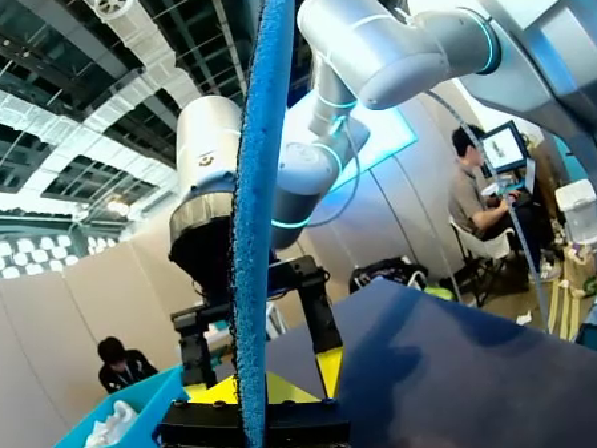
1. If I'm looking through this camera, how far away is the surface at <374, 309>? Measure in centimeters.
75.0
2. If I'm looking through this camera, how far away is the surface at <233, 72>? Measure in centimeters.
567.6
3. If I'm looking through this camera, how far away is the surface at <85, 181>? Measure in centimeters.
509.8
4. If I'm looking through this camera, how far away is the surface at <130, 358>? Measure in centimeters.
157.8
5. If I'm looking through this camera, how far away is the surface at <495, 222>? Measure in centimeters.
150.3
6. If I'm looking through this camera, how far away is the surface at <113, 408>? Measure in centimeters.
55.2
